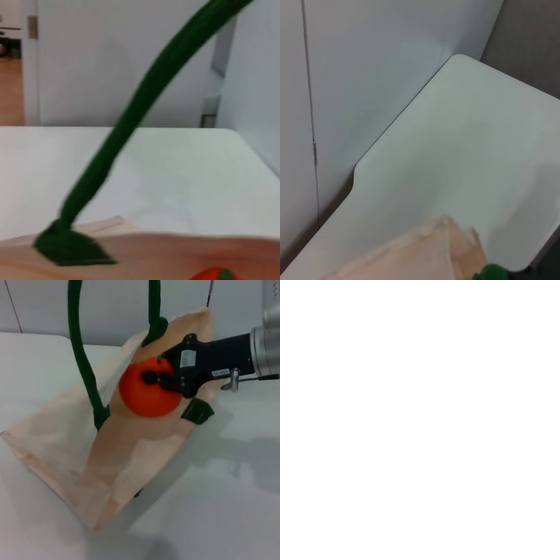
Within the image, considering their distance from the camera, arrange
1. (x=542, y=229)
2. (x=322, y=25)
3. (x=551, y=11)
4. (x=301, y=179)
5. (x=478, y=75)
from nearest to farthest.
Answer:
1. (x=322, y=25)
2. (x=301, y=179)
3. (x=542, y=229)
4. (x=478, y=75)
5. (x=551, y=11)

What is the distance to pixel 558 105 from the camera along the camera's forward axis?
0.775 meters

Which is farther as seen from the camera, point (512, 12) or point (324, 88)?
point (512, 12)

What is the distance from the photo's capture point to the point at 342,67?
0.414 meters

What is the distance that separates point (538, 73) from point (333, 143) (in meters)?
0.823

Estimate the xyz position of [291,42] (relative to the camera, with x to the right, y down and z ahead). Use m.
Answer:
(-0.108, -0.082, 0.315)

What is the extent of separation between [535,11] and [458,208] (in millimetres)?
656

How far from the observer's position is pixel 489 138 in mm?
698

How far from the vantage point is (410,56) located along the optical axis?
0.594 meters

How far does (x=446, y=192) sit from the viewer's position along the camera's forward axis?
613mm

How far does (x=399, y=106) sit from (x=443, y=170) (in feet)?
0.454

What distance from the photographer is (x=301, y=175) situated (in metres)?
0.452

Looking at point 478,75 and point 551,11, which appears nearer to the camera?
point 478,75

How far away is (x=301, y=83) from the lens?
1.168 ft

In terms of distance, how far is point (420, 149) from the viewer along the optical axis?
656mm

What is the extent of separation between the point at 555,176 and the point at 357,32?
0.433 m

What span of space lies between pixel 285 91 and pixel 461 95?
0.463 meters

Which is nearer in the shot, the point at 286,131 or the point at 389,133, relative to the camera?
the point at 286,131

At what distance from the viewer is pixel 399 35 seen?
516 mm

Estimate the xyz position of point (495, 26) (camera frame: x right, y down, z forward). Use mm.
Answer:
(211, -322, 1103)

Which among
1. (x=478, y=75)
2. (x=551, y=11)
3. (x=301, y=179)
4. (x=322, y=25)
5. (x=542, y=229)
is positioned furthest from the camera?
(x=551, y=11)

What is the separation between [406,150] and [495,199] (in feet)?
0.540

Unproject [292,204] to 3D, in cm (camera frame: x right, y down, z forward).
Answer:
(-15.9, 8.1, 46.9)
